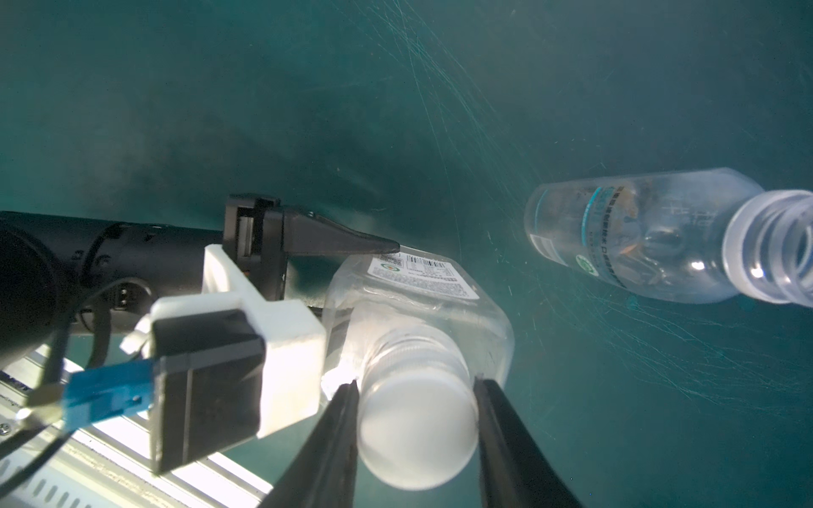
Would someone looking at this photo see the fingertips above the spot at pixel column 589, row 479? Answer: Yes
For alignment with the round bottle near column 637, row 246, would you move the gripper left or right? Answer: Right
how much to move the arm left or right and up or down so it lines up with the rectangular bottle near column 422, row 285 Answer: Right: 0.7 centimetres, up: 0.3 centimetres
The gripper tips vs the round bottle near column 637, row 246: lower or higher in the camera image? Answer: Lower
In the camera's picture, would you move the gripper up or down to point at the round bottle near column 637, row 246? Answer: Up
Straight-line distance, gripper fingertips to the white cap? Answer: Roughly 1.2 centimetres
